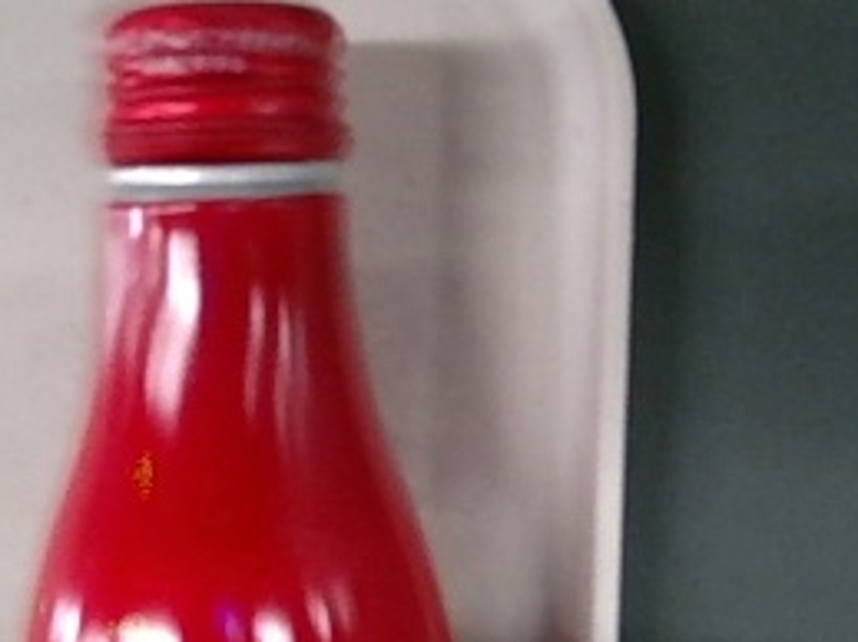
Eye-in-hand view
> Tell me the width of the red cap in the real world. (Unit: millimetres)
approximately 16 mm
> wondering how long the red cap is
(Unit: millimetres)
approximately 24 mm
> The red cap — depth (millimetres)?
approximately 129 mm
